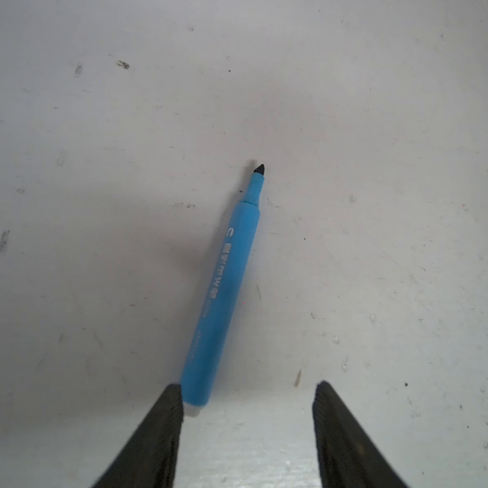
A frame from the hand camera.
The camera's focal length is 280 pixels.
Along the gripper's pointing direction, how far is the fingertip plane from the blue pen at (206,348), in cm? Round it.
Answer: 3 cm
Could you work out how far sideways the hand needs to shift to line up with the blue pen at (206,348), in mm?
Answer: 18 mm left
